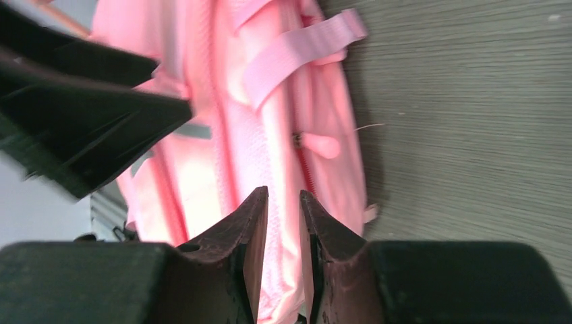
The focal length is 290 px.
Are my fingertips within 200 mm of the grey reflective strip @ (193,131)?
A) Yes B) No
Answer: A
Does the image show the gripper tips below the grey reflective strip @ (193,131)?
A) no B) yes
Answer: B
